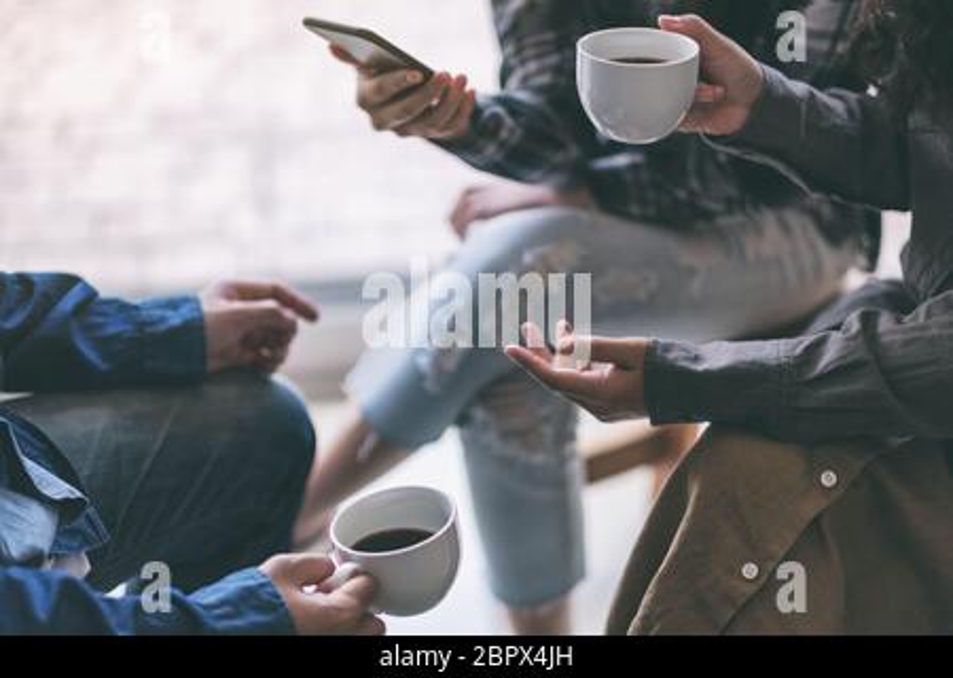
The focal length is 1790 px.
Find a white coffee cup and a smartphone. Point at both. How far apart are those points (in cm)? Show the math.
White coffee cup: at (405, 564), depth ≈ 132.4 cm
Smartphone: at (367, 47), depth ≈ 145.1 cm
Gap in the image plane ≈ 40.4 cm
Depth gap = 145.1 − 132.4 = 12.7 cm
Straight-line distance = √(gap in the image plane² + depth gap²) = √(40.4² + 12.7²) = 42.3 cm
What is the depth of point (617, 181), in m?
1.712
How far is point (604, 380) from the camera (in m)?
1.375
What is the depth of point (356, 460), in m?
1.802
